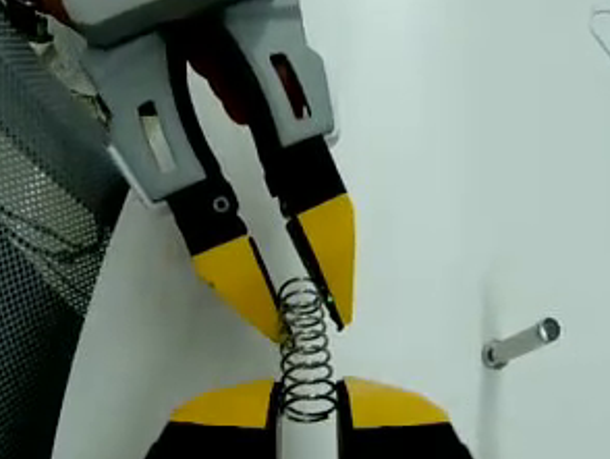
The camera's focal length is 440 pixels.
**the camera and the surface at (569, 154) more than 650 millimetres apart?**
no

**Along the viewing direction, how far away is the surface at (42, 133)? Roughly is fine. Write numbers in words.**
two hundred nine millimetres

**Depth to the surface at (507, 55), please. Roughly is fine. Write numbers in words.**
three hundred thirty-seven millimetres

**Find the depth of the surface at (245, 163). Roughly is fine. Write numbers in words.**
two hundred seventy-one millimetres

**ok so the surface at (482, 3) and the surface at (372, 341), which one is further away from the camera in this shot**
the surface at (482, 3)

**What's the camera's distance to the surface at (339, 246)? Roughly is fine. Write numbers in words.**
one hundred fifty-four millimetres

